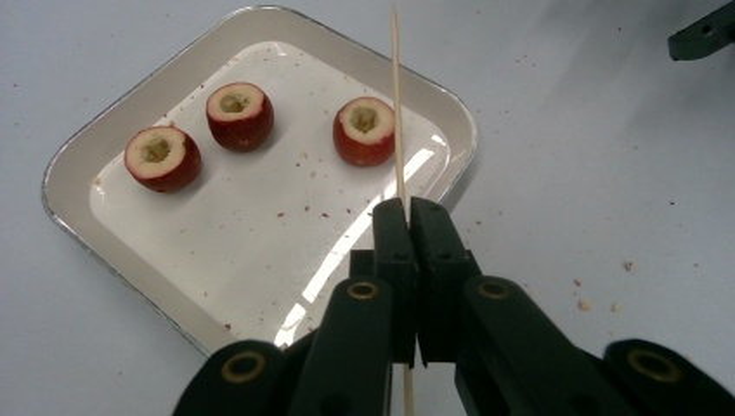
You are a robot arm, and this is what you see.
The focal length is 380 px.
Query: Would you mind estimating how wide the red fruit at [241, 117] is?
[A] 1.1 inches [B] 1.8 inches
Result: A
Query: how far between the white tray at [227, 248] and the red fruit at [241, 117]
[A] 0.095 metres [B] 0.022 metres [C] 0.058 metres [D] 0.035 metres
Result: C
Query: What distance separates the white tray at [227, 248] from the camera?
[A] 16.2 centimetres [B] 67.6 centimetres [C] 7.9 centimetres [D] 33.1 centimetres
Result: A
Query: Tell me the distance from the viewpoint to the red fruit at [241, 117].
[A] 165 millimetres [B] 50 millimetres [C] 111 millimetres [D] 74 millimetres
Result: A
